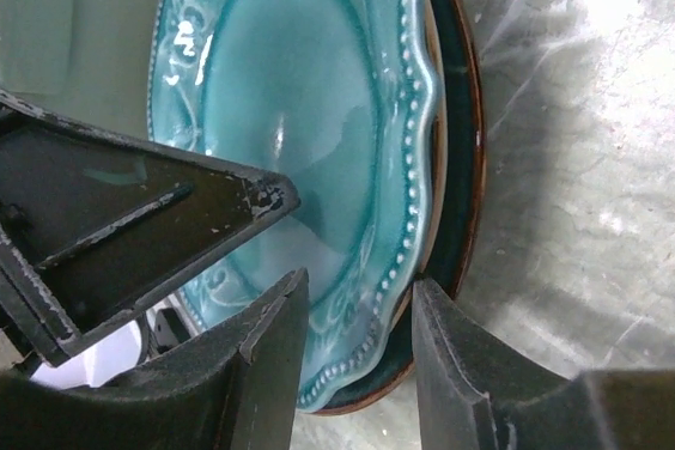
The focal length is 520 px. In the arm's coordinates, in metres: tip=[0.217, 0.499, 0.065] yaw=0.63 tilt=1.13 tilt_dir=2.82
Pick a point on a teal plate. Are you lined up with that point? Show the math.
Teal plate: pixel (295, 81)
Spot straight below the gripper: (371, 281)
Offset right in the image ≈ -0.057 m
Offset up in the image ≈ 0.069 m
Image right, in the arm's axes = (cos(yaw), sin(yaw)) = (cos(0.63), sin(0.63)) = (0.808, 0.589)
Image up, in the arm's axes = (-sin(yaw), cos(yaw)) = (-0.589, 0.808)
Move = offset right × image right + offset up × image up = -0.057 × (0.808, 0.589) + 0.069 × (-0.589, 0.808) = (-0.087, 0.022) m
New position = tip + move = (0.217, 0.499) + (-0.087, 0.022) = (0.130, 0.521) m
Distance to move = √((-0.087)² + 0.022²) = 0.090 m
Lined up (within 0.02 m)? 0.090 ≥ 0.02, so no
